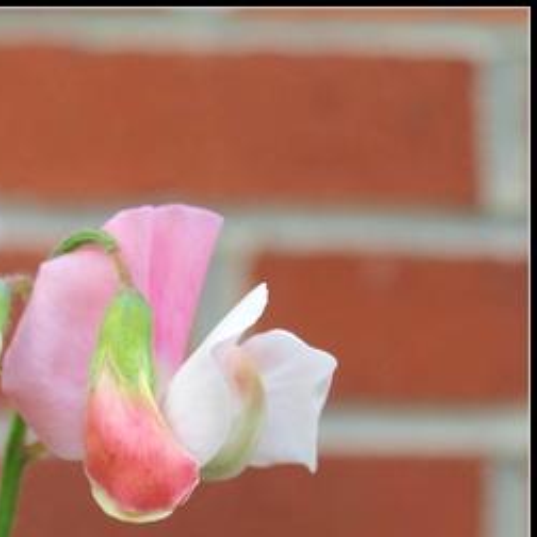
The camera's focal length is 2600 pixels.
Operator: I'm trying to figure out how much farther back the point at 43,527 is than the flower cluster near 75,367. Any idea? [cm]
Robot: about 43.4 cm
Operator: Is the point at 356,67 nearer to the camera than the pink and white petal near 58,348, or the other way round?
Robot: the pink and white petal near 58,348
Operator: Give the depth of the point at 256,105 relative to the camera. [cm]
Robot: about 89.2 cm
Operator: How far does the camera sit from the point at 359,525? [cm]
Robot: about 91.0 cm
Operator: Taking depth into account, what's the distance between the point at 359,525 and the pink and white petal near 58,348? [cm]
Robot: about 47.0 cm
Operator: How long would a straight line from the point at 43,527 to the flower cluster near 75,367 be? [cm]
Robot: about 43.7 cm
